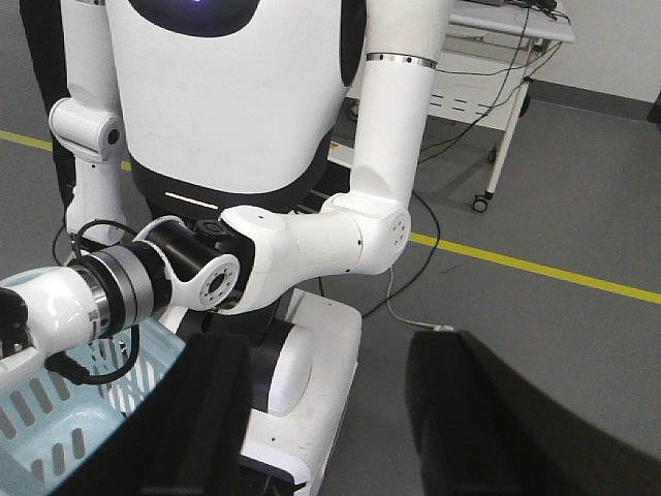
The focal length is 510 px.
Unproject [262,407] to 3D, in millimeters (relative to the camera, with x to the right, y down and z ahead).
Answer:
(-131, 343, 984)

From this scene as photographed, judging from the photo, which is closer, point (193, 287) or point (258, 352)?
point (193, 287)

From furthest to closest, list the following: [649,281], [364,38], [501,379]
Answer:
1. [649,281]
2. [364,38]
3. [501,379]

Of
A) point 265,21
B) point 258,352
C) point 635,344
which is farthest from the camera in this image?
point 635,344

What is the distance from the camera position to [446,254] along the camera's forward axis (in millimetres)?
1929

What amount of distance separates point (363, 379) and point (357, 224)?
38.49 inches

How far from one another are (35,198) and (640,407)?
2.121 metres

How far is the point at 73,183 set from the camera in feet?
2.833

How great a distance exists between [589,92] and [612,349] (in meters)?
2.016

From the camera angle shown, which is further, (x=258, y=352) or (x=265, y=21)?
(x=258, y=352)

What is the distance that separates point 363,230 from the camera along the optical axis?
0.568 meters

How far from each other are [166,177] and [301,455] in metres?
0.586

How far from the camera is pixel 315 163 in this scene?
2.308 ft

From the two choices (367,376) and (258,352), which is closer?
(258,352)

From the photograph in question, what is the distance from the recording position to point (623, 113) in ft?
10.197

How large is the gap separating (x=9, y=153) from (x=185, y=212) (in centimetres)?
183.5

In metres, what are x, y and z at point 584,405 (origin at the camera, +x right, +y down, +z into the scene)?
(0.718, 0.498, 1.454)

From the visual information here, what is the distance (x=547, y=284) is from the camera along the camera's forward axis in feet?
6.031

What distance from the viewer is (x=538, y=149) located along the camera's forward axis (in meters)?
2.670

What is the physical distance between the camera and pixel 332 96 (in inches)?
24.95

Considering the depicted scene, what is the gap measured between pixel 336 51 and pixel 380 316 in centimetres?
117.2

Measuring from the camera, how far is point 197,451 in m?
0.081

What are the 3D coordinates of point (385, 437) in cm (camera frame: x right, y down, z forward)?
(14.1, 53.4, 131.6)
